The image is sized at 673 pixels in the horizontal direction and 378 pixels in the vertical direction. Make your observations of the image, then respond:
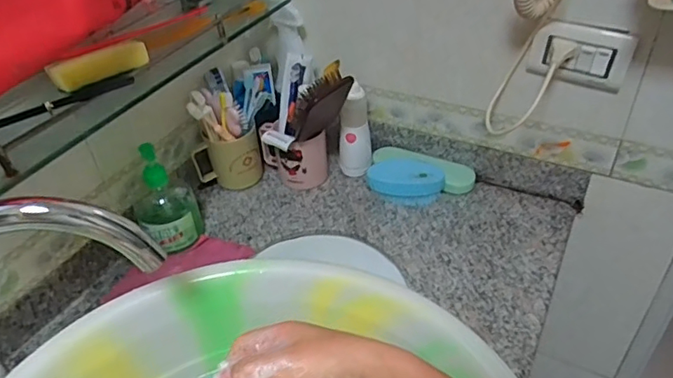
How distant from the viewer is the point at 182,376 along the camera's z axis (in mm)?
542

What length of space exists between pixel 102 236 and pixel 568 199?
671 millimetres

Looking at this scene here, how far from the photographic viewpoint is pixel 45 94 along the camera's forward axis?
0.593 m

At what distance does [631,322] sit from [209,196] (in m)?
0.745

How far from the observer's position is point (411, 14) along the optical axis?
763 mm

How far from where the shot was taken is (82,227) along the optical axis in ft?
1.289

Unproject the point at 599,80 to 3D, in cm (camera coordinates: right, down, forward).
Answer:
(33.2, -13.7, 67.7)

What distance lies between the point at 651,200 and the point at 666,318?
0.265m

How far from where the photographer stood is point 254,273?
52.5cm

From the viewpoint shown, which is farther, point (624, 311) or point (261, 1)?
point (624, 311)

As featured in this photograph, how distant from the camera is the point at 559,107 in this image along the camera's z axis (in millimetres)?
735

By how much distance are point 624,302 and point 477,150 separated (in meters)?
0.366

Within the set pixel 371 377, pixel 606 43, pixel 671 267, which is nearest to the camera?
pixel 371 377

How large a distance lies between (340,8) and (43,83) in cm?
43.0

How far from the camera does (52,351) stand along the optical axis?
1.534 ft

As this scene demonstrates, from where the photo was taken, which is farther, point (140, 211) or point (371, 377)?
point (140, 211)

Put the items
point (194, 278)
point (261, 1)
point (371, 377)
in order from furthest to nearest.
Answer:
point (261, 1), point (194, 278), point (371, 377)

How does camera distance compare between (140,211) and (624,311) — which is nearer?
(140,211)

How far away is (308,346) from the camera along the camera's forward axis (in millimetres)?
376

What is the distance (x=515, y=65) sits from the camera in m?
0.730

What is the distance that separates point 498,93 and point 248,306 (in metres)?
0.472

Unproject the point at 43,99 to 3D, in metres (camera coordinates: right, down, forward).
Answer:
(-0.325, -0.100, 0.594)

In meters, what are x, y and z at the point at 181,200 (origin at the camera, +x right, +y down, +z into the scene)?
(-0.224, 0.017, 0.773)
